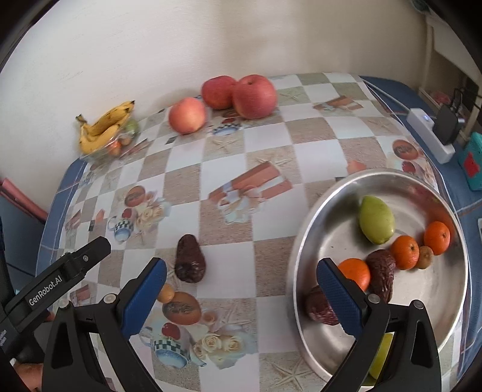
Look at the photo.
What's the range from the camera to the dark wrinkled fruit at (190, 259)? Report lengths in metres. 0.176 m
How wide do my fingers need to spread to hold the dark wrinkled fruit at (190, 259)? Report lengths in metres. 0.031 m
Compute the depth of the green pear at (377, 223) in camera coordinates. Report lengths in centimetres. 14.3 cm
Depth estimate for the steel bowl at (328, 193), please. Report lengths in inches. 6.6 in
